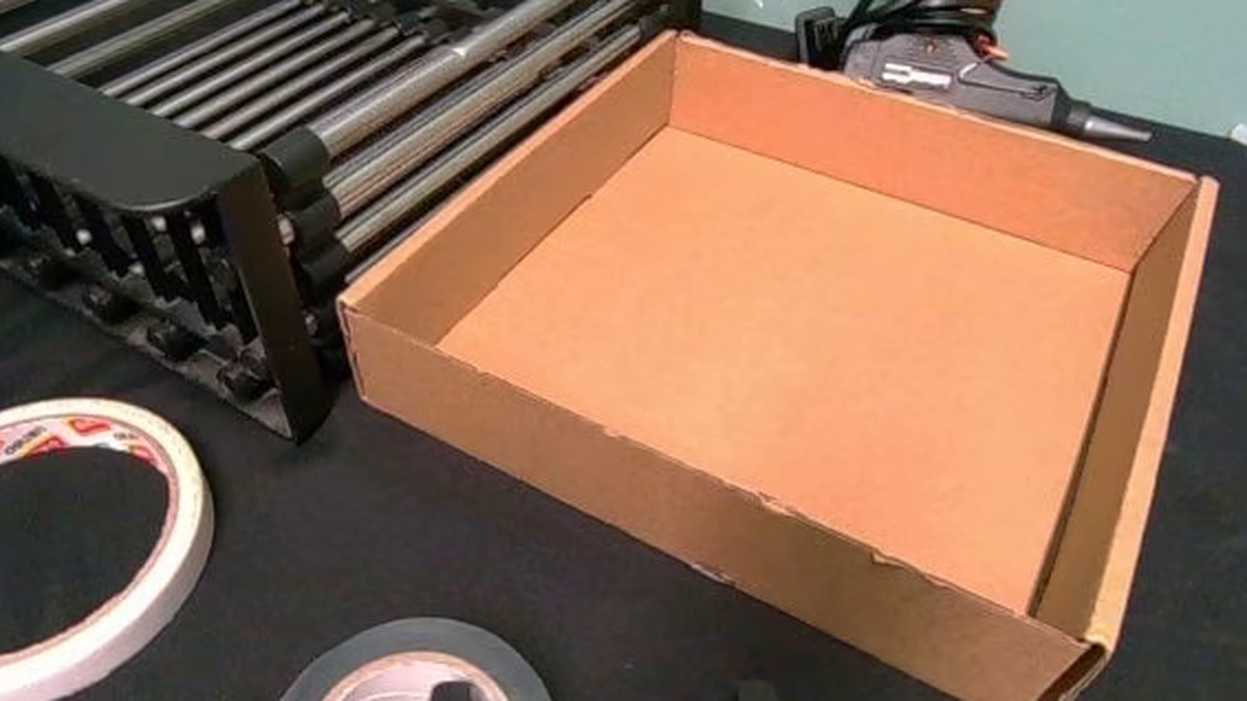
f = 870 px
> Does the width of the brown box exceed 9 centimetres? Return JSON.
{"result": true}
> The white tape near 18,682 vs the brown box, which is nearer the lens? Return JSON.
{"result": "white tape"}
> Say how far the white tape near 18,682 is from the brown box near 825,331. Use centimetres. Return JSON.
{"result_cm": 24.6}
